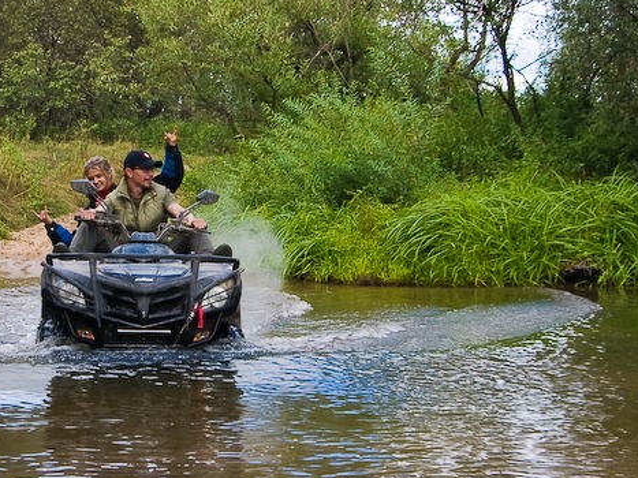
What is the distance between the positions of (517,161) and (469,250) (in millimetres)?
3881

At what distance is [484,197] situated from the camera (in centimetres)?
1860

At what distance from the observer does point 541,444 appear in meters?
6.89

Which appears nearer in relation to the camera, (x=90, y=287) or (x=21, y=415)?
(x=21, y=415)

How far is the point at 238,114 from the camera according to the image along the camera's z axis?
28.4 meters

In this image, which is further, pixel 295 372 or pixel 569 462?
pixel 295 372

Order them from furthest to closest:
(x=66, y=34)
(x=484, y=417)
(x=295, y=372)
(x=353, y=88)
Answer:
(x=66, y=34), (x=353, y=88), (x=295, y=372), (x=484, y=417)

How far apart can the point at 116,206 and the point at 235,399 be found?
3.68 m

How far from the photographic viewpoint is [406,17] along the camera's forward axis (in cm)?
2356

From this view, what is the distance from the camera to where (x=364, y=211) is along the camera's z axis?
19.3 m

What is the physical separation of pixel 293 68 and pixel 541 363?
18104 millimetres

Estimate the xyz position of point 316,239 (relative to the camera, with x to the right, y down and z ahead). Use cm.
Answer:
(-5, 1, 1853)

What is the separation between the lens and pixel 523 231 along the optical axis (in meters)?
17.9

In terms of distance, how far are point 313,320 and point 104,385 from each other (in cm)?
438

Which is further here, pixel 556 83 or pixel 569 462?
pixel 556 83

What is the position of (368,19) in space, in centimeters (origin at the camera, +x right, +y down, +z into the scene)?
(99, -450, 2659)

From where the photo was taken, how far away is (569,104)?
875 inches

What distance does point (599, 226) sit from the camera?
18.1m

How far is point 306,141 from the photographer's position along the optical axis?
2142cm

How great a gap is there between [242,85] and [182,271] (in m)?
18.4

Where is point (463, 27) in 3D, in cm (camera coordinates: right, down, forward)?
(251, -369, 2284)

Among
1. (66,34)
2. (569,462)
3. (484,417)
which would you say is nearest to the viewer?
(569,462)

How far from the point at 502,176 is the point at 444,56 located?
3.75 meters
